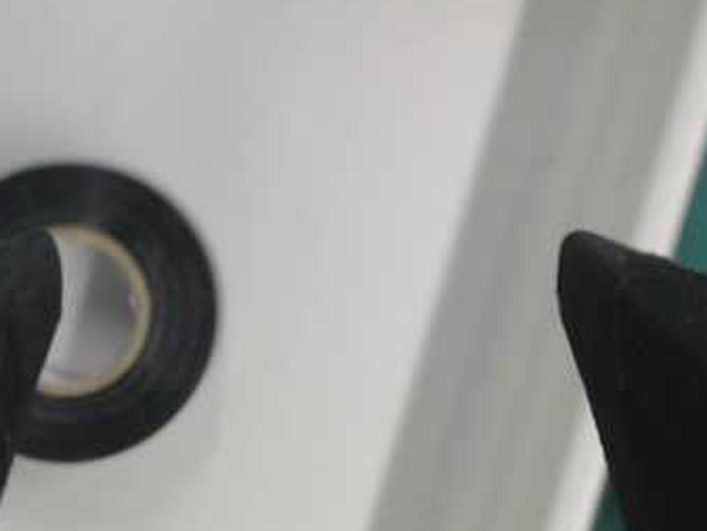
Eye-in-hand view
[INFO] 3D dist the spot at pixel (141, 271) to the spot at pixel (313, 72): 7 centimetres
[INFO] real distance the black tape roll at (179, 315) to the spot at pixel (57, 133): 6 centimetres
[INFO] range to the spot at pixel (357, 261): 32 centimetres
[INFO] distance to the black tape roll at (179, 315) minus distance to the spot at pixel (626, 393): 15 centimetres
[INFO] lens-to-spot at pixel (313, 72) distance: 32 centimetres
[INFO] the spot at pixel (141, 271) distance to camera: 30 centimetres
